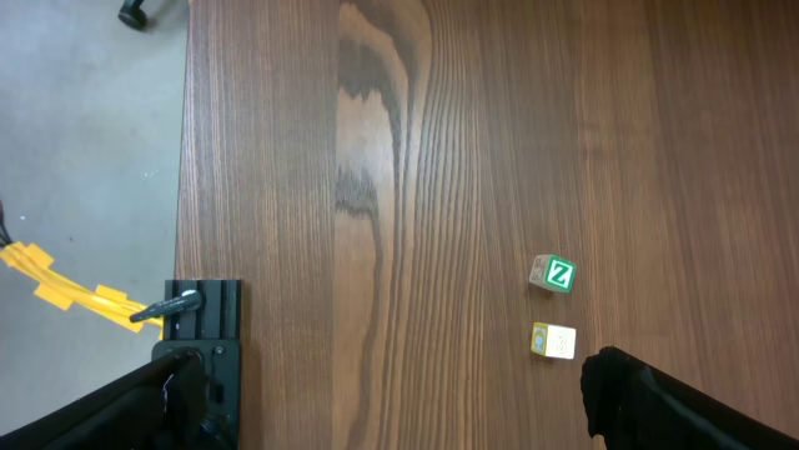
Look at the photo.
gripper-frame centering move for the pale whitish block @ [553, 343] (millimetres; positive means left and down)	(-149, 202)
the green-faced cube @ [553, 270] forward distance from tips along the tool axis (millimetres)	269
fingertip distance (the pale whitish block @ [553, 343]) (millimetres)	342
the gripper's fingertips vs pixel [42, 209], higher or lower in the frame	lower
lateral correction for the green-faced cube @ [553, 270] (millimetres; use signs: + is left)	-151
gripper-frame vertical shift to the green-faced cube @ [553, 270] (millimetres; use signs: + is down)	143
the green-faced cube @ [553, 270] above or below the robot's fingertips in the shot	above
